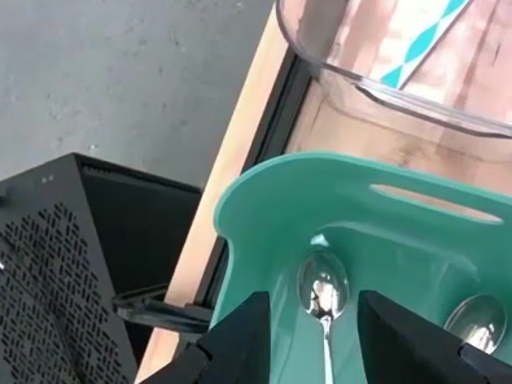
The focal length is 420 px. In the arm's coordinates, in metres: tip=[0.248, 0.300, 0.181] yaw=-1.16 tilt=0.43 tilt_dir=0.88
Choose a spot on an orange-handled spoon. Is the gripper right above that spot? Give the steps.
Orange-handled spoon: at (324, 305)
Where the gripper would land: (346, 276)
Gap right in the image ≈ -0.014 m
Gap up in the image ≈ -0.019 m
Image right, in the arm's axes = (cos(yaw), sin(yaw)) = (cos(-1.16), sin(-1.16)) = (0.399, -0.917)
Image up, in the arm's axes = (-sin(yaw), cos(yaw)) = (0.917, 0.399)
Move = gap right × image right + gap up × image up = -0.014 × (0.399, -0.917) + (-0.019) × (0.917, 0.399) = (-0.023, 0.005) m
Target = tip + move = (0.248, 0.300) + (-0.023, 0.005) = (0.225, 0.305) m
Distance to move = √((-0.023)² + 0.005²) = 0.024 m
Lined up (within 0.02 m)? 0.024 ≥ 0.02, so no
